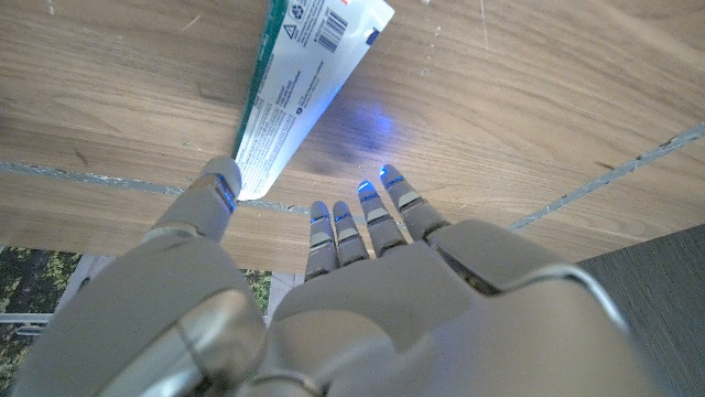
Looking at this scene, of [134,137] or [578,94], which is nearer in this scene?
[578,94]

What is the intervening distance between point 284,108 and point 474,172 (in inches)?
7.23

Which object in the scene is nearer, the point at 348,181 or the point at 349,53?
the point at 349,53

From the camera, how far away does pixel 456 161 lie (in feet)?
0.737

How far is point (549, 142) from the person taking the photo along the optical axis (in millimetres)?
204

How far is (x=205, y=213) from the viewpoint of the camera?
87mm

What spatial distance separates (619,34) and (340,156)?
0.604 ft

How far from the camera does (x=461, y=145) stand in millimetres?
208

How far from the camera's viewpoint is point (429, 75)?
0.159 m

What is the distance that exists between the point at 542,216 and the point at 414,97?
248mm

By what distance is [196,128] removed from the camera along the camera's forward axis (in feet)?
0.647

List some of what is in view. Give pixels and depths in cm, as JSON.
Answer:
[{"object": "toothpaste tube", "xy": [303, 82], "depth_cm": 14.6}]

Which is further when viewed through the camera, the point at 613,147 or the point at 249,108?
the point at 613,147

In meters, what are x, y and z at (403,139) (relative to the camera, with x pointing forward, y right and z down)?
(0.204, 0.047, -0.049)

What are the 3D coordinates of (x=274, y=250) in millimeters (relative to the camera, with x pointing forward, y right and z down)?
(412, -120, 72)

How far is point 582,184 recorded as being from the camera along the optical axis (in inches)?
9.82

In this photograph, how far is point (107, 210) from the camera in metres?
0.311

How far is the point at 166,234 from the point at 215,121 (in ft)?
0.466
